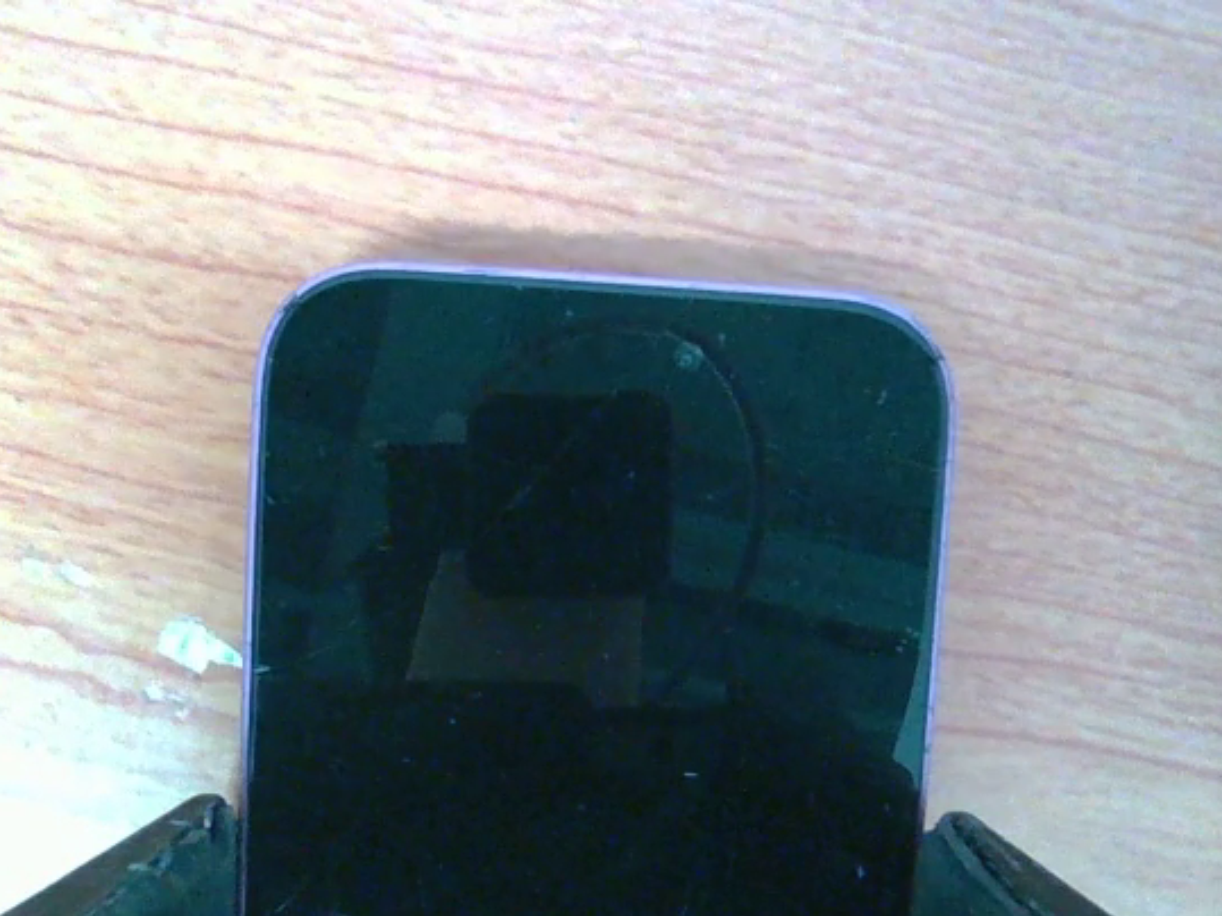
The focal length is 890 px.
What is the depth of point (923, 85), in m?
0.10
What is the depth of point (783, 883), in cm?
9.0
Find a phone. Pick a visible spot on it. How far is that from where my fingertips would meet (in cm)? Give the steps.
Where the fingertips would meet: pixel (582, 842), depth ≈ 9.6 cm
Phone: pixel (597, 561), depth ≈ 8.9 cm
Ahead = object depth − fingertip depth = 8.9 − 9.6 = -0.7 cm
Right of the fingertips ≈ 0.1 cm
Down from the fingertips ≈ -3.0 cm
Distance = √(ahead² + right² + down²) = √((-0.7)² + 0.1² + (-3.0)²) = 3.1 cm
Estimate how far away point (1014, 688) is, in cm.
10.4
